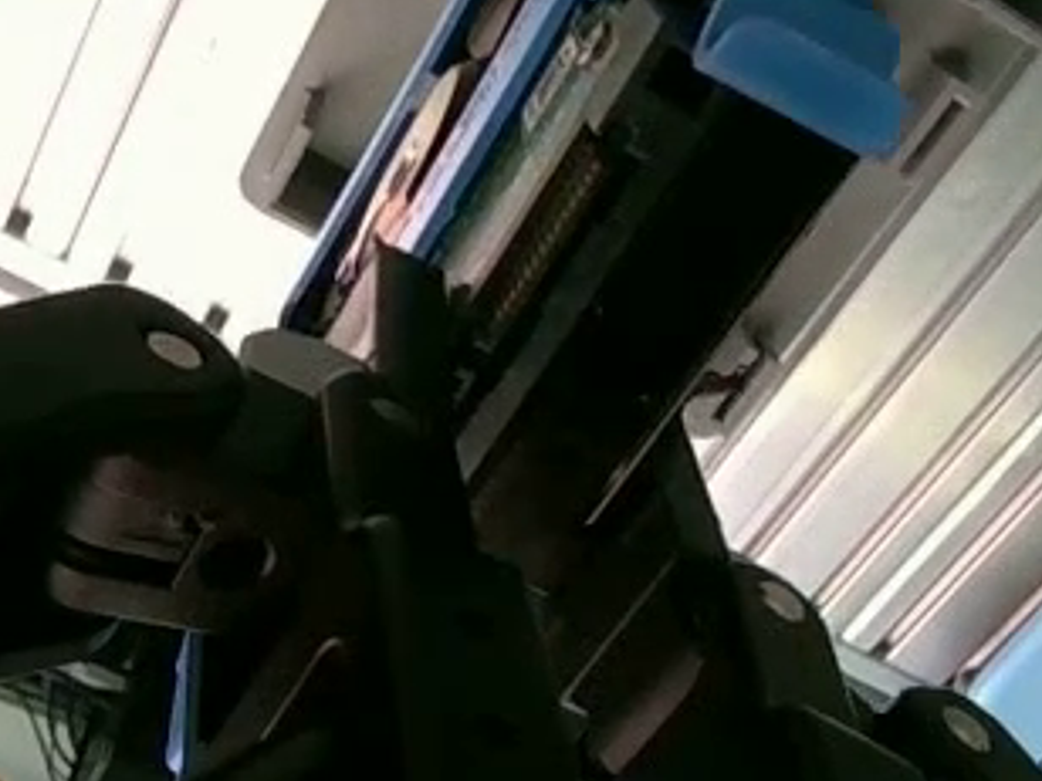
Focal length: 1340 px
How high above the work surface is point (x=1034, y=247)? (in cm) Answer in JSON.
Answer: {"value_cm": 0.0}
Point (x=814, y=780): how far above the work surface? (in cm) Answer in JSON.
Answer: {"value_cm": 39.3}
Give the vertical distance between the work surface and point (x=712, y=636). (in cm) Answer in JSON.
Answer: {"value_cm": 36.6}
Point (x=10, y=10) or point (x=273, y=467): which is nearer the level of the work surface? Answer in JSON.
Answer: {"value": "point (x=10, y=10)"}
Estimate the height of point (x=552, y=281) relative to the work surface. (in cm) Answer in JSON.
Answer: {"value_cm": 33.2}
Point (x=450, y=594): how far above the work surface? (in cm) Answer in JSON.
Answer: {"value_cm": 38.6}
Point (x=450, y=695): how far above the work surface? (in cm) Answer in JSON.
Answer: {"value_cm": 39.7}
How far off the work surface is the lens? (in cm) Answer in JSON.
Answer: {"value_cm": 46.3}
